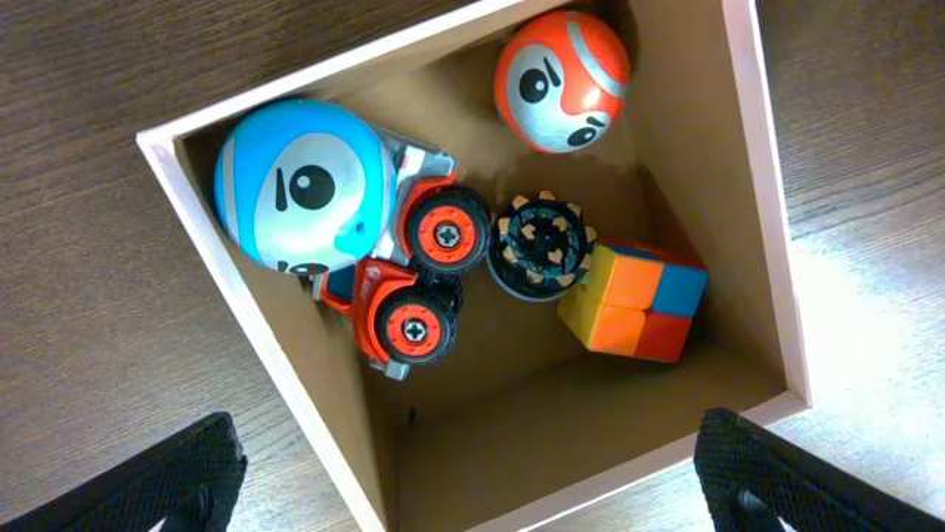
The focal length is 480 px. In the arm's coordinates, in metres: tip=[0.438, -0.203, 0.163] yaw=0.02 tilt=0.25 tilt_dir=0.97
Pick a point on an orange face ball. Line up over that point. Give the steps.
Orange face ball: pixel (561, 80)
Where the gripper would land: (432, 281)
Gap right in the image ≈ 0.052 m
Gap up in the image ≈ 0.081 m
Image right, in the arm's axes = (cos(yaw), sin(yaw)) = (cos(0.02), sin(0.02)) = (1.000, 0.020)
Image up, in the arm's axes = (-sin(yaw), cos(yaw)) = (-0.020, 1.000)
Move = gap right × image right + gap up × image up = 0.052 × (1.000, 0.020) + 0.081 × (-0.020, 1.000) = (0.050, 0.082) m
Target = tip + move = (0.438, -0.203) + (0.050, 0.082) = (0.488, -0.121) m
Distance to move = √(0.050² + 0.082²) = 0.096 m
Already lined up (within 0.02 m)? 0.096 ≥ 0.02, so no
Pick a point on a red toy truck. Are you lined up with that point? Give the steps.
Red toy truck: pixel (415, 281)
Where the gripper would land: (432, 281)
Gap right in the image ≈ -0.007 m
Gap up in the image ≈ -0.001 m
Image right, in the arm's axes = (cos(yaw), sin(yaw)) = (cos(0.02), sin(0.02)) = (1.000, 0.020)
Image up, in the arm's axes = (-sin(yaw), cos(yaw)) = (-0.020, 1.000)
Move = gap right × image right + gap up × image up = -0.007 × (1.000, 0.020) + (-0.001) × (-0.020, 1.000) = (-0.007, -0.001) m
Target = tip + move = (0.438, -0.203) + (-0.007, -0.001) = (0.431, -0.204) m
Distance to move = √((-0.007)² + (-0.001)²) = 0.007 m
Lined up (within 0.02 m)? 0.007 < 0.02, so yes
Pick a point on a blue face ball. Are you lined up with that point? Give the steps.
Blue face ball: pixel (303, 183)
Where the gripper would land: (432, 281)
Gap right in the image ≈ -0.041 m
Gap up in the image ≈ 0.044 m
Image right, in the arm's axes = (cos(yaw), sin(yaw)) = (cos(0.02), sin(0.02)) = (1.000, 0.020)
Image up, in the arm's axes = (-sin(yaw), cos(yaw)) = (-0.020, 1.000)
Move = gap right × image right + gap up × image up = -0.041 × (1.000, 0.020) + 0.044 × (-0.020, 1.000) = (-0.042, 0.043) m
Target = tip + move = (0.438, -0.203) + (-0.042, 0.043) = (0.396, -0.160) m
Distance to move = √((-0.042)² + 0.043²) = 0.060 m
Lined up (within 0.02 m)? 0.060 ≥ 0.02, so no
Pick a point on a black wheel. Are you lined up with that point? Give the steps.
Black wheel: pixel (542, 246)
Where the gripper would land: (432, 281)
Gap right in the image ≈ 0.055 m
Gap up in the image ≈ 0.009 m
Image right, in the arm's axes = (cos(yaw), sin(yaw)) = (cos(0.02), sin(0.02)) = (1.000, 0.020)
Image up, in the arm's axes = (-sin(yaw), cos(yaw)) = (-0.020, 1.000)
Move = gap right × image right + gap up × image up = 0.055 × (1.000, 0.020) + 0.009 × (-0.020, 1.000) = (0.055, 0.010) m
Target = tip + move = (0.438, -0.203) + (0.055, 0.010) = (0.493, -0.193) m
Distance to move = √(0.055² + 0.010²) = 0.056 m
Lined up (within 0.02 m)? 0.056 ≥ 0.02, so no
